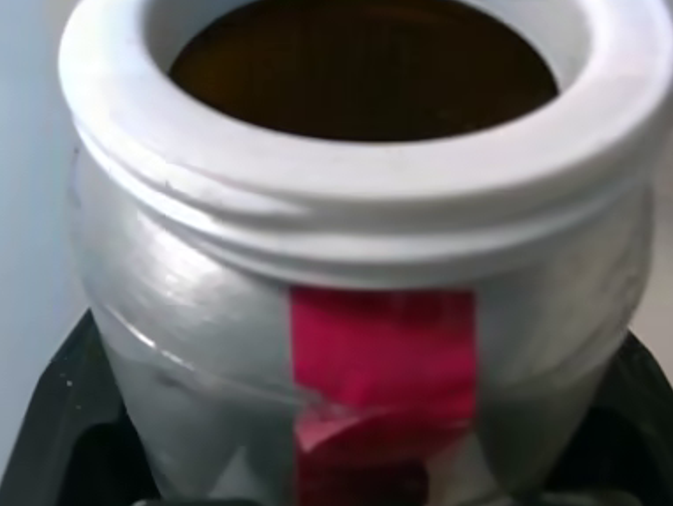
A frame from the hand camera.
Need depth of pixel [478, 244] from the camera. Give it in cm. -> 5.4
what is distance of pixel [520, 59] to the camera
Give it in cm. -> 7.8
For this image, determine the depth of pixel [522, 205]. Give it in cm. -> 5.4
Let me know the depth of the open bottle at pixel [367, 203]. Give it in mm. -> 50
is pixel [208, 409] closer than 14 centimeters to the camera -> Yes
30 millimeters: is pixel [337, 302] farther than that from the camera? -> Yes
